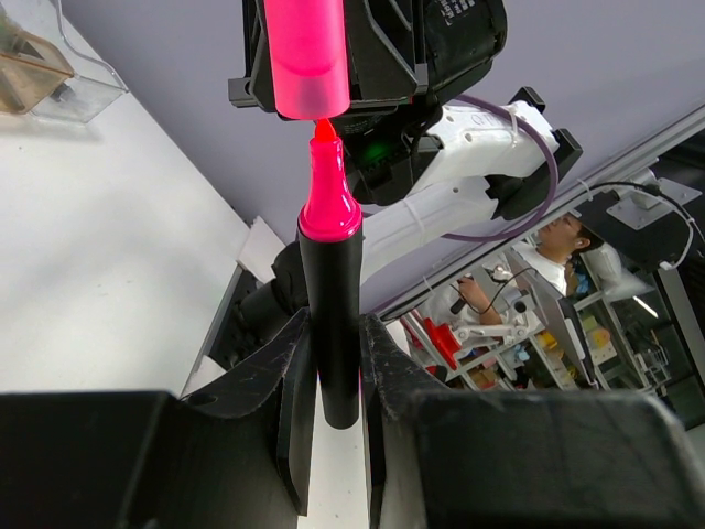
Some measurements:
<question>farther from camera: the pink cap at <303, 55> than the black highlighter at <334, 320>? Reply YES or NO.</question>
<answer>NO</answer>
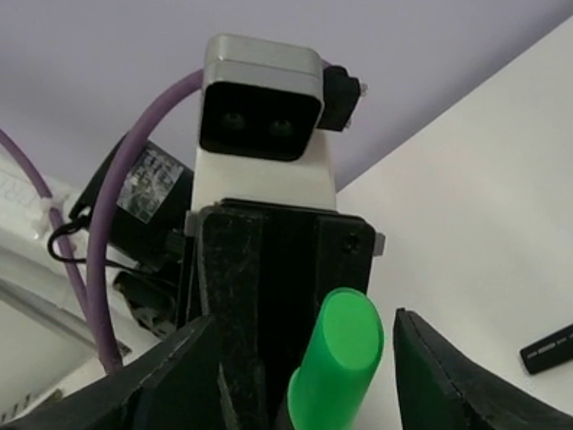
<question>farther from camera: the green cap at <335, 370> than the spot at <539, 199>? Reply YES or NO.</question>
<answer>NO</answer>
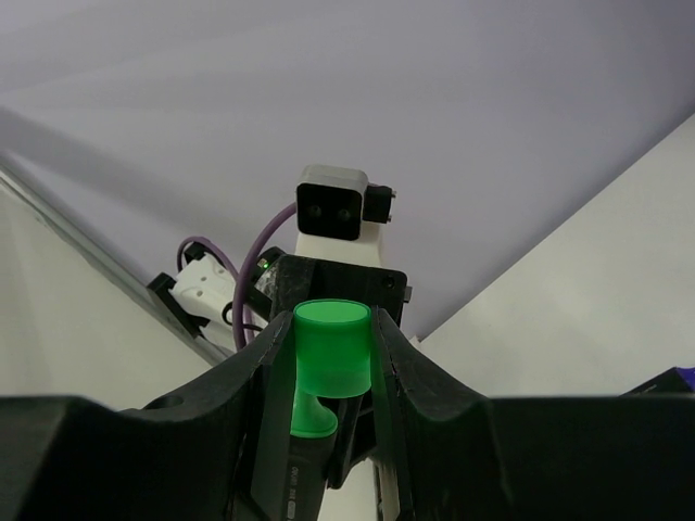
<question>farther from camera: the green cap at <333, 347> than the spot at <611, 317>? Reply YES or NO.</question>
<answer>NO</answer>
